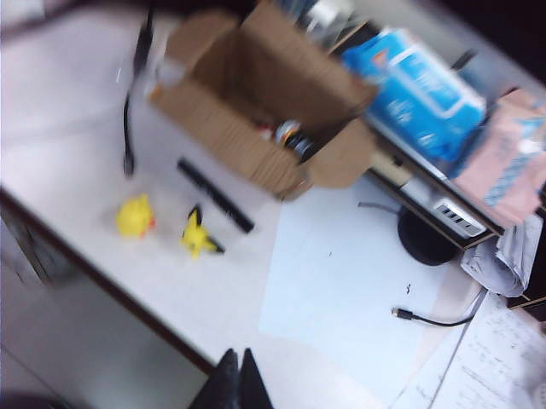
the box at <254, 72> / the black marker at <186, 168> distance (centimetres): 16
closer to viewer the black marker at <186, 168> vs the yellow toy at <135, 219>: yellow toy
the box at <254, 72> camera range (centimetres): 54
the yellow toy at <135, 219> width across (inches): 2
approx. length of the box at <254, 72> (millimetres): 293
